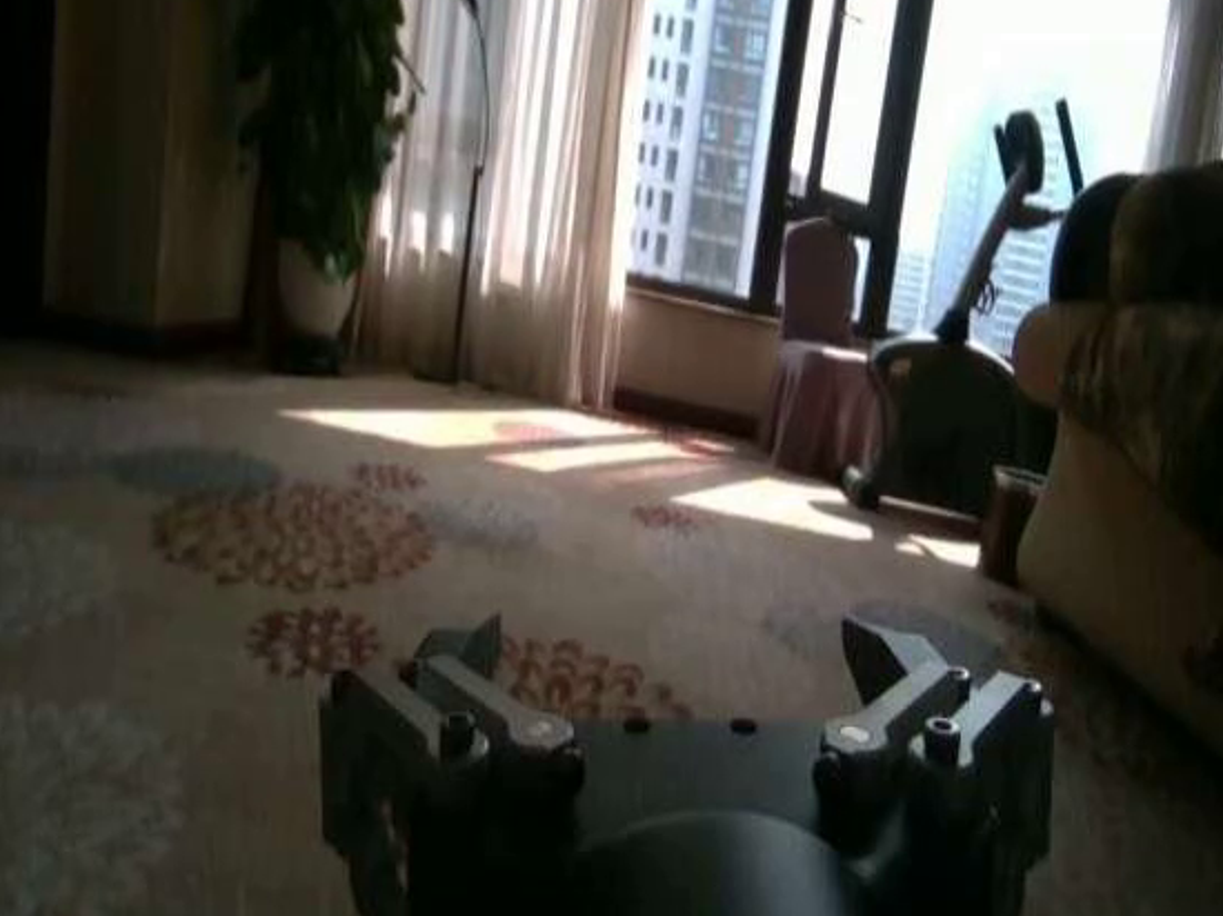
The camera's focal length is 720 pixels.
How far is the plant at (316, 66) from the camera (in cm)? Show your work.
Actual span ≈ 64.6 cm
Endpoints: (238, 75), (404, 57)
Apparent span = √((404 - 238)² + (75 - 57)²) = 167 px
Depth = focal length × actual span / apparent span = 720 × 64.6 / 167 = 278.5 cm
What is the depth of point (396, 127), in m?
3.151
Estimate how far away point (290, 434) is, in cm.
220.1
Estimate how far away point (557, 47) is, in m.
3.547
